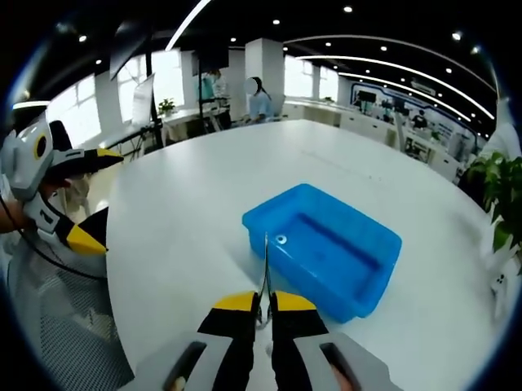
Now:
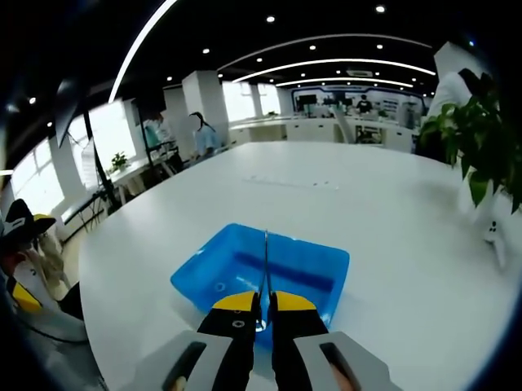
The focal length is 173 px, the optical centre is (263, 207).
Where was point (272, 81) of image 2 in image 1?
[335, 68]
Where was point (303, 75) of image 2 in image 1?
[367, 71]
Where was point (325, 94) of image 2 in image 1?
[385, 97]
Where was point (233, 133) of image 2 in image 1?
[287, 107]
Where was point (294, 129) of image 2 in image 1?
[349, 121]
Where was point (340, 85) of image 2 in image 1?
[402, 93]
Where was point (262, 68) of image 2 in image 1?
[328, 53]
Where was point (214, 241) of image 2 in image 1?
[287, 195]
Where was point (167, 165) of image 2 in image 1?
[216, 120]
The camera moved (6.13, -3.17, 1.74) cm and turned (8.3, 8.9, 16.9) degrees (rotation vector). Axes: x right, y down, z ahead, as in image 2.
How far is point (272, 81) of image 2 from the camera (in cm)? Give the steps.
Match in image 1: (335, 68)
Lens distortion: too large to triangulate
Estimated depth ≈ 497.9 cm
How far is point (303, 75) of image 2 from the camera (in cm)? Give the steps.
Match in image 1: (367, 71)
Lens distortion: too large to triangulate
Estimated depth ≈ 438.9 cm
